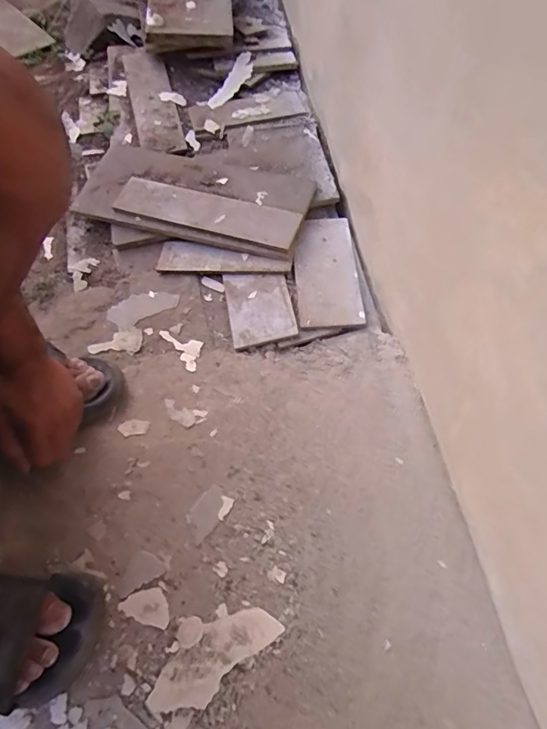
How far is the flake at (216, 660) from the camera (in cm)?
46.1
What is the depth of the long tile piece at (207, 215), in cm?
72.3
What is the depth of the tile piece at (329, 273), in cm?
68.9
